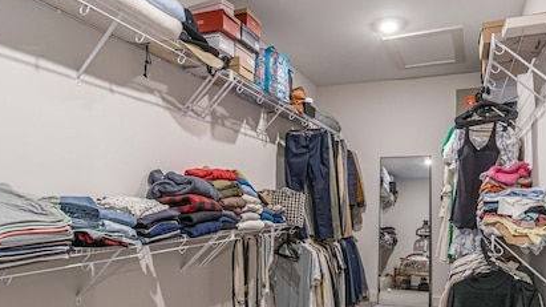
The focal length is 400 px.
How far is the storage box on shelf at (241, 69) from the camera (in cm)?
249.6
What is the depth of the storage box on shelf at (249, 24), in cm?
260.2
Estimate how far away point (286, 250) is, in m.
3.61
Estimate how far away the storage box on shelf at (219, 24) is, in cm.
234.0
